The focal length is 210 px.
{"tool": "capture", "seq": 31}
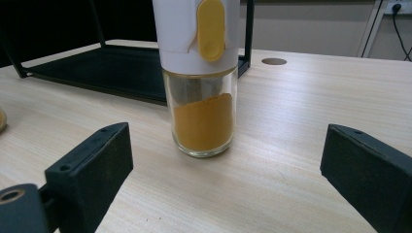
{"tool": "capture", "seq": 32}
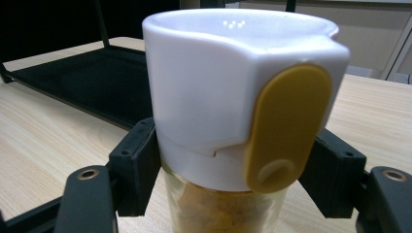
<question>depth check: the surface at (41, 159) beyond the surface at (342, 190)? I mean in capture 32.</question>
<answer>yes</answer>
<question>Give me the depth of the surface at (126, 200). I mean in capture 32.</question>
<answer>7.1 cm</answer>
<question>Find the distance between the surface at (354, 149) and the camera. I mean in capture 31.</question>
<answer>7.8 cm</answer>
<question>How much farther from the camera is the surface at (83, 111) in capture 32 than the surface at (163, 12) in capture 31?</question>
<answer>15.0 cm</answer>
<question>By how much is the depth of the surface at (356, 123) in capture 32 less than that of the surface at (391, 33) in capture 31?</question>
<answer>81.8 cm</answer>
